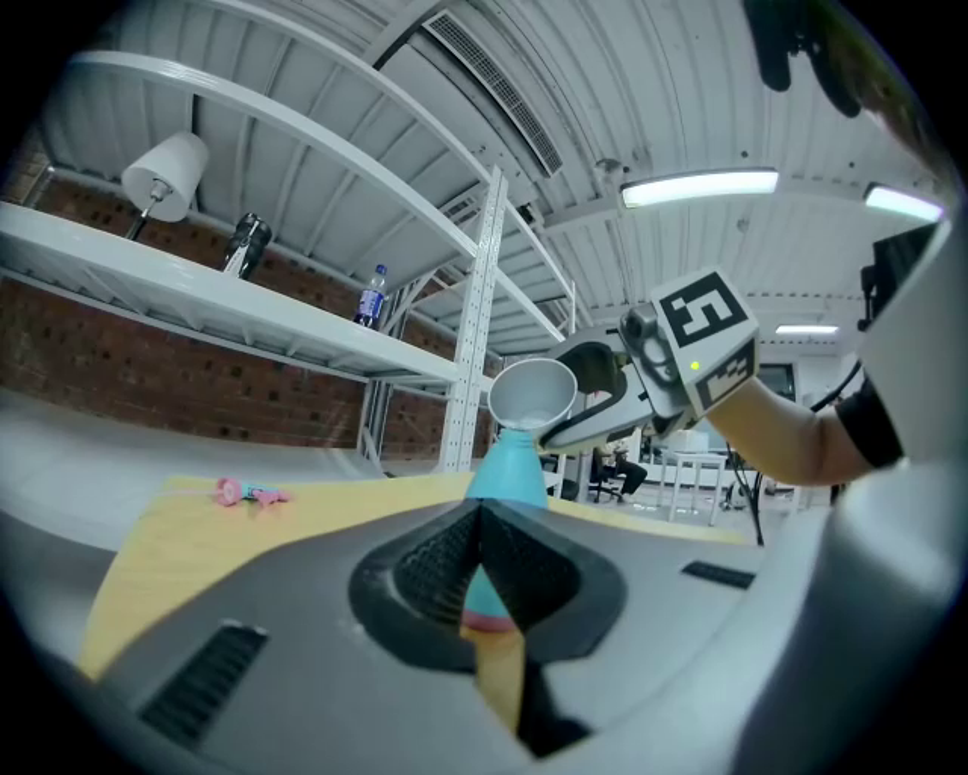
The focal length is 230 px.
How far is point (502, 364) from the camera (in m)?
1.850
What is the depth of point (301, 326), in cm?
33.1
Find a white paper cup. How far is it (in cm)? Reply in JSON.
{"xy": [533, 394], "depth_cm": 22.0}
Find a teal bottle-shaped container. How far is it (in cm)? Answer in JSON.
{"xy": [508, 474], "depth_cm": 15.0}
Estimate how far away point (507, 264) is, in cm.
131.9
